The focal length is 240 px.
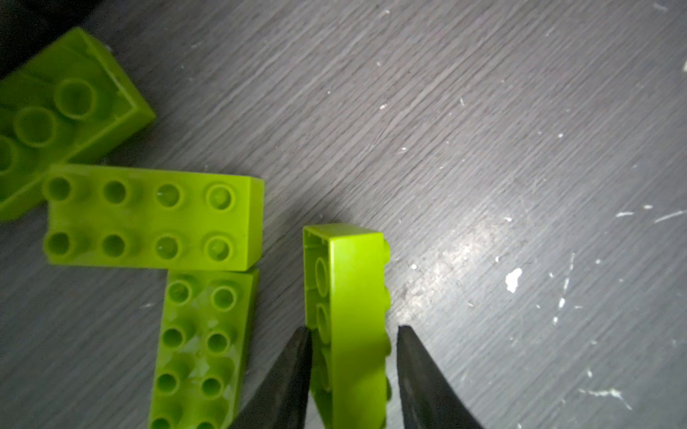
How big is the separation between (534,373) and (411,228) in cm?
9.3

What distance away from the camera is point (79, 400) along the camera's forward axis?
0.099 metres

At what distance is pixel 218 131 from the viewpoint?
10.0cm

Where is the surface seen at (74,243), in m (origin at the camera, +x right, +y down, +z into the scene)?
(-0.087, 0.011, 0.075)

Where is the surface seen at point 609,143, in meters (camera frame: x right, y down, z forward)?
(0.125, -0.028, 0.116)

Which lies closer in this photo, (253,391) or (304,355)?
(304,355)

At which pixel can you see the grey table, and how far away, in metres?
[483,148], 0.111 metres

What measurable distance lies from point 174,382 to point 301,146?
0.098 meters

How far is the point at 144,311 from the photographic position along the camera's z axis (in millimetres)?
100

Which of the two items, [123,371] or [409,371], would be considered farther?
[123,371]

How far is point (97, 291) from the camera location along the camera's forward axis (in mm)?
98

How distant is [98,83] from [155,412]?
113mm

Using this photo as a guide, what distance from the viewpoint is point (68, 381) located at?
0.323ft

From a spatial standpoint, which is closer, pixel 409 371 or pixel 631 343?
pixel 409 371

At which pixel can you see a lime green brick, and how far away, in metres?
(355, 282), 0.073 metres

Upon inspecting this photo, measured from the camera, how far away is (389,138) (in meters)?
0.107

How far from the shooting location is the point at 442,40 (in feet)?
0.350

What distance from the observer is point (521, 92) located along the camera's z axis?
111 mm

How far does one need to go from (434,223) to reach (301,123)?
0.238 feet
